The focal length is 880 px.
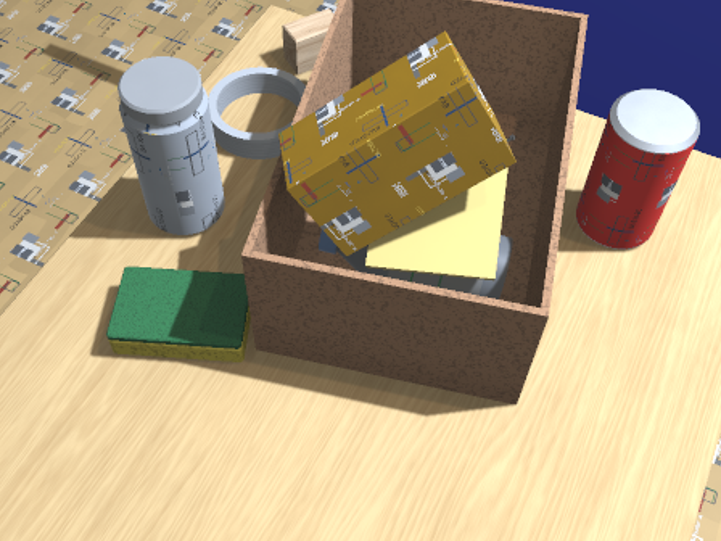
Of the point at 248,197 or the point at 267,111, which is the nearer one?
the point at 248,197

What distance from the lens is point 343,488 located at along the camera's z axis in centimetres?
60.5

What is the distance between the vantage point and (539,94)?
789mm

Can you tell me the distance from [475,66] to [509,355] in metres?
0.302

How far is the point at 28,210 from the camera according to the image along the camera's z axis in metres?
1.645

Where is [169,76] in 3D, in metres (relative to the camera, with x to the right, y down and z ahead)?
(-0.137, -0.139, 0.637)

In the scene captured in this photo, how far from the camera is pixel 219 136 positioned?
2.555 feet

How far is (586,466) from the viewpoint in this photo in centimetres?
61.8

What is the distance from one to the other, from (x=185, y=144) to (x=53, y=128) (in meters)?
1.240

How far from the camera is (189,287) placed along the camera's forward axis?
2.193 ft

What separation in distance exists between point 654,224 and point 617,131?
0.107m

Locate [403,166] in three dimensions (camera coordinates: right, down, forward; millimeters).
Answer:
(28, -67, 571)

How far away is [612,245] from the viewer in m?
0.724

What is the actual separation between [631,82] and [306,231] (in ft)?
2.229

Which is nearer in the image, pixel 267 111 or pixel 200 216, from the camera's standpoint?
pixel 200 216

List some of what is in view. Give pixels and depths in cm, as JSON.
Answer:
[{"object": "jar", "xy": [173, 144], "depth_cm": 63.9}, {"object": "block", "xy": [304, 39], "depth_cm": 81.7}, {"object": "can", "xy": [636, 168], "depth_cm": 65.1}]

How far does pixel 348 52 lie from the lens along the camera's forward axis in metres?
0.781
